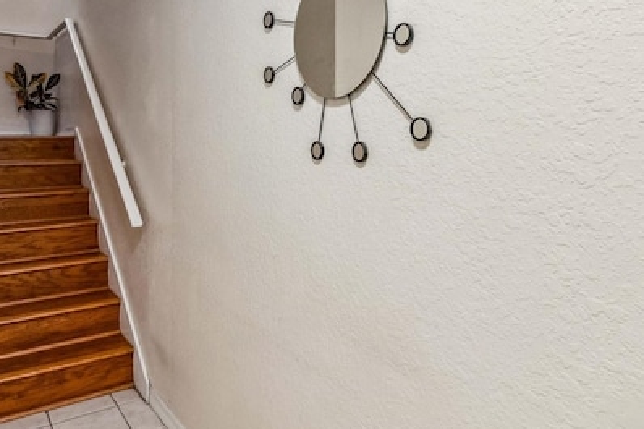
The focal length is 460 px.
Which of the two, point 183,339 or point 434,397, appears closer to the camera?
point 434,397

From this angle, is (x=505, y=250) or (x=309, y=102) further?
(x=309, y=102)

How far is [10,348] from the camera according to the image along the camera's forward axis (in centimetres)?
220

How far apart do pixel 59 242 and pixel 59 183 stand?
0.60m

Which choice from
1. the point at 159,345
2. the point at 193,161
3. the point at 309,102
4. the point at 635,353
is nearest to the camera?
the point at 635,353

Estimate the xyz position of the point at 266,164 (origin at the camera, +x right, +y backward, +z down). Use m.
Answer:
(-0.17, -1.38, -0.15)

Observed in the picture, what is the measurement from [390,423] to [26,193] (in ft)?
8.69

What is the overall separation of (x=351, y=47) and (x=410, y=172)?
1.05 ft

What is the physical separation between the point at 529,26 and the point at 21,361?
8.28 ft

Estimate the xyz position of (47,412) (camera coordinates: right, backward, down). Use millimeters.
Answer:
(-1326, -2175, 947)

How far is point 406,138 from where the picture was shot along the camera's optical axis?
0.96 metres

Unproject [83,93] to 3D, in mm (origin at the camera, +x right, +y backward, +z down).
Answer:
(-1761, -3118, -891)

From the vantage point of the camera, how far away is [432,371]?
989 millimetres

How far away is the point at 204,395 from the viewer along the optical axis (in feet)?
6.04

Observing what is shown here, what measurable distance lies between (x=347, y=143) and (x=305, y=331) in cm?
54

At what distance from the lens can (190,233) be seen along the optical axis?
182 cm

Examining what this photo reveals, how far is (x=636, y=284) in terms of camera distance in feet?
2.31

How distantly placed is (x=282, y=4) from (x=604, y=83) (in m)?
0.85

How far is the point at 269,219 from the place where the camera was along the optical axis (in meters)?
1.39

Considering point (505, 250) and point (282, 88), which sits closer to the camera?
point (505, 250)

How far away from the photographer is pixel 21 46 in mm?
3767

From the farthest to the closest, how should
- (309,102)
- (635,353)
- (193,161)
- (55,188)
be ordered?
(55,188) > (193,161) > (309,102) > (635,353)

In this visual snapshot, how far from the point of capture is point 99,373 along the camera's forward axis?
2339 mm
